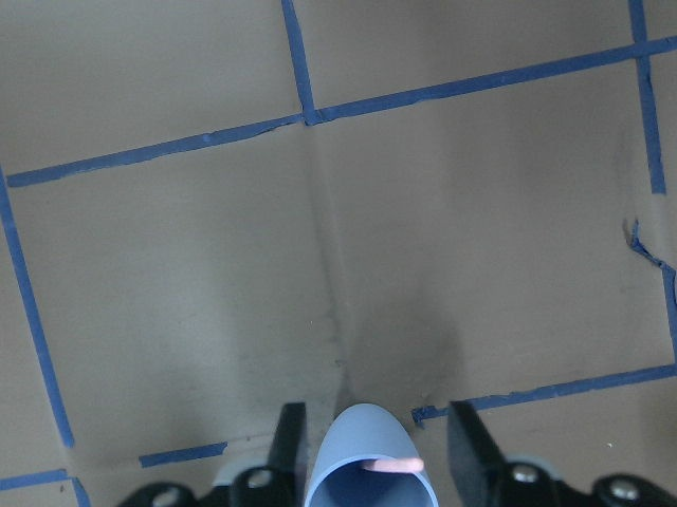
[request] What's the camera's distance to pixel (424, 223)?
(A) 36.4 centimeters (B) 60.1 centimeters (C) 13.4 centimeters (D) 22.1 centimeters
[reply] A
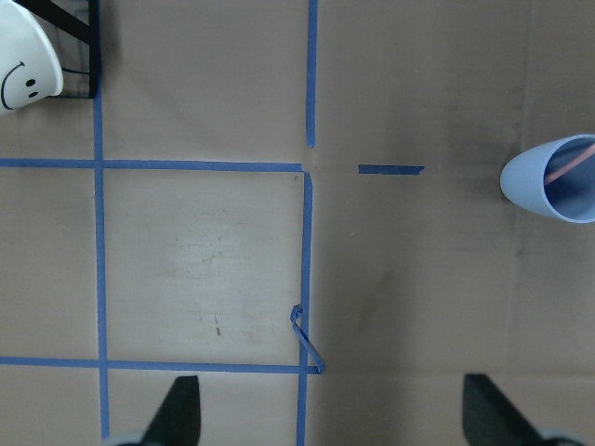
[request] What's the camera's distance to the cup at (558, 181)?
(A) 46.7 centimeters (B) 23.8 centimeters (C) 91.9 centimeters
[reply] A
